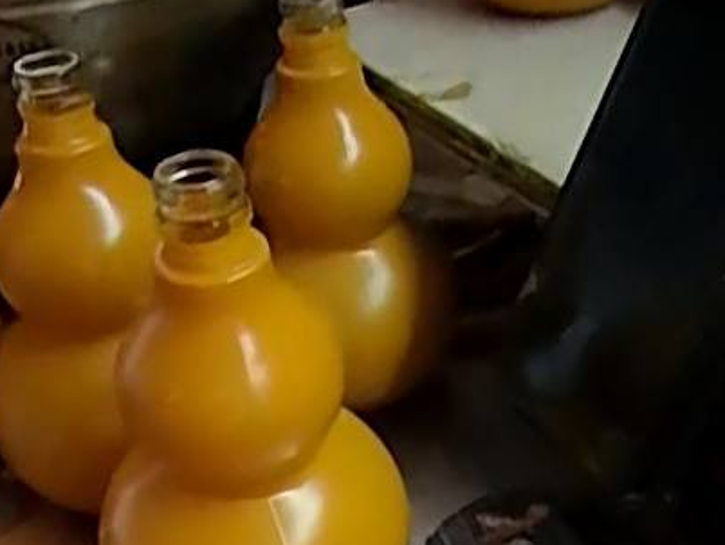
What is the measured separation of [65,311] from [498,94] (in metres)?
0.194

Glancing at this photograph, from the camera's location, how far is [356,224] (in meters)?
0.483

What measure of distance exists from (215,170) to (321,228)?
0.507ft

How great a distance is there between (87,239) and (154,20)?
0.387 ft

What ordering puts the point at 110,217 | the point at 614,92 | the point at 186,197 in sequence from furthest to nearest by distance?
the point at 110,217 > the point at 614,92 > the point at 186,197

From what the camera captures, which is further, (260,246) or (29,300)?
(29,300)

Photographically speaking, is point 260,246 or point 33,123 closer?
point 260,246

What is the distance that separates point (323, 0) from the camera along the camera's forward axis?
0.443 metres

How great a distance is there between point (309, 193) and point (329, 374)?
0.424 feet

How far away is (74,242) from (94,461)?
8.3 cm

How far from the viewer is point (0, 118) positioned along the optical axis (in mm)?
506

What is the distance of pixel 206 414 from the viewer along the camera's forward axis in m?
0.336

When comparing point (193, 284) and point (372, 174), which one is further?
point (372, 174)

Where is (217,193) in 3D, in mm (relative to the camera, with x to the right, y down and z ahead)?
(-39, -21, 318)

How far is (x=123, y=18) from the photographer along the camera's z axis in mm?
479

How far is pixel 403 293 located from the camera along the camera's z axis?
504 millimetres

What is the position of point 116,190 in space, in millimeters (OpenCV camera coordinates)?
(-89, -30, 422)

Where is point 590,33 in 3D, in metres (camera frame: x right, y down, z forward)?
(0.096, -0.100, 0.493)

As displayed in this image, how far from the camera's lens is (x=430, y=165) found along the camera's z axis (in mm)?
681

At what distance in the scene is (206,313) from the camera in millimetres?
321

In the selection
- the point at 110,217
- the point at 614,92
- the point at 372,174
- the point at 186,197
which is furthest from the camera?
the point at 372,174

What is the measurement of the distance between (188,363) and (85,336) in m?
0.114

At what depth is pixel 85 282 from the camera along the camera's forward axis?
1.383 ft
